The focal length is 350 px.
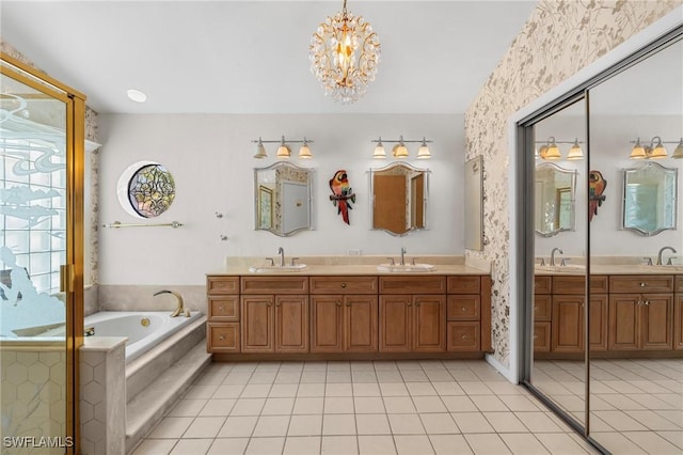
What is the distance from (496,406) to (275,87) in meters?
3.48

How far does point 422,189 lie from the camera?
404 cm

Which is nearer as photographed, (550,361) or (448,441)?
(448,441)

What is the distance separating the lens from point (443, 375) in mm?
3180

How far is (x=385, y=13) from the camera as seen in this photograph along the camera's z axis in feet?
9.05

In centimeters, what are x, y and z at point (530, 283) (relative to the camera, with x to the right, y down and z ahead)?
(158, 47, 288)

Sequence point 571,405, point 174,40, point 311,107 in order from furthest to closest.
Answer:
point 311,107, point 174,40, point 571,405

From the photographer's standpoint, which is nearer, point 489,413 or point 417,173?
point 489,413

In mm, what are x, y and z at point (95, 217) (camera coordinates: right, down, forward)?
(-2814, -116, 3953)

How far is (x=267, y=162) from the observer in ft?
13.3

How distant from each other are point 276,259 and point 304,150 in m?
1.29

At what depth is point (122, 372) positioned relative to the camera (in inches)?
80.5

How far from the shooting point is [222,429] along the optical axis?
2.32 metres

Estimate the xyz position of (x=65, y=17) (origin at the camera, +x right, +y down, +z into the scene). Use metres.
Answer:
(-2.16, -1.64, 2.70)

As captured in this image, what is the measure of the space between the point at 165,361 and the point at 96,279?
170 centimetres

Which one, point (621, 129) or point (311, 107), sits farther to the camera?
point (311, 107)

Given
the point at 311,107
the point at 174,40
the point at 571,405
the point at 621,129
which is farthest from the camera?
the point at 311,107

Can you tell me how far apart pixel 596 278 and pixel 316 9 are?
109 inches

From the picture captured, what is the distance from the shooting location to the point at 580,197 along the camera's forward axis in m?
2.22

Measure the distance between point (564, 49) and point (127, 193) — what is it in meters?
4.41

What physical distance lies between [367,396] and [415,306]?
1026mm

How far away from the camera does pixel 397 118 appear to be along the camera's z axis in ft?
13.2

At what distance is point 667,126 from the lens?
1611 mm
